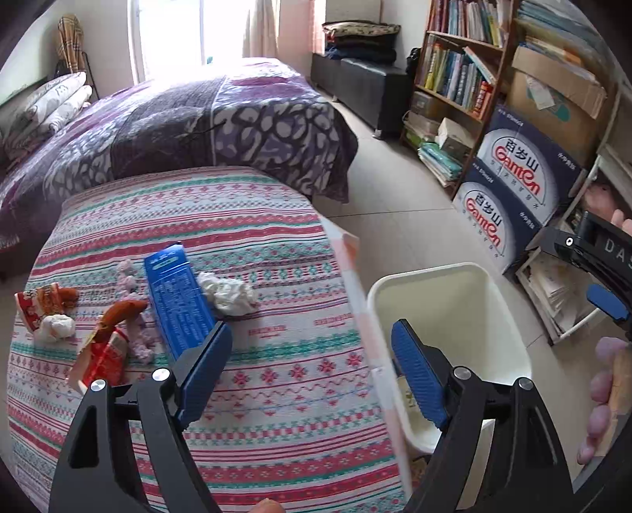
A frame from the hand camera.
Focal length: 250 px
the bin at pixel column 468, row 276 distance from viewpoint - 33.0 centimeters
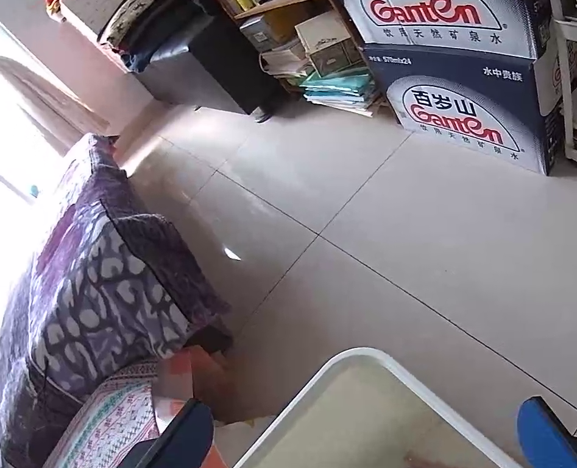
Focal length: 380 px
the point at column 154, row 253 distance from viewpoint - 58.4 centimeters
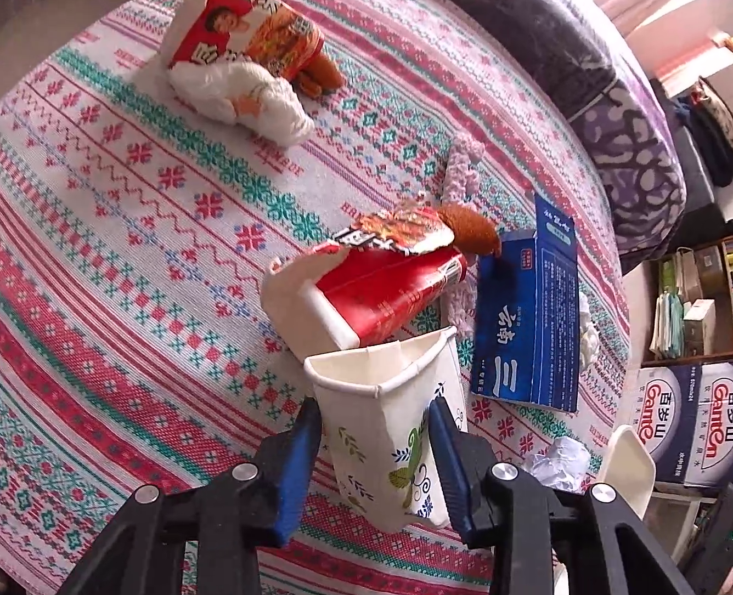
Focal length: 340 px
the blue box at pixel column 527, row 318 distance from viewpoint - 18.5 centimeters
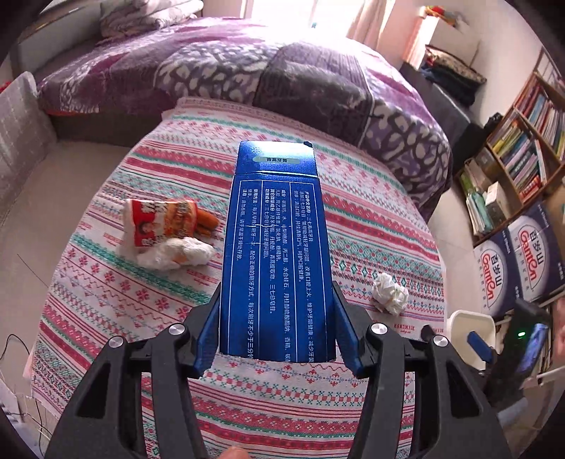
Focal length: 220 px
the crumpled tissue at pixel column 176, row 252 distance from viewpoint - 21.5 centimeters
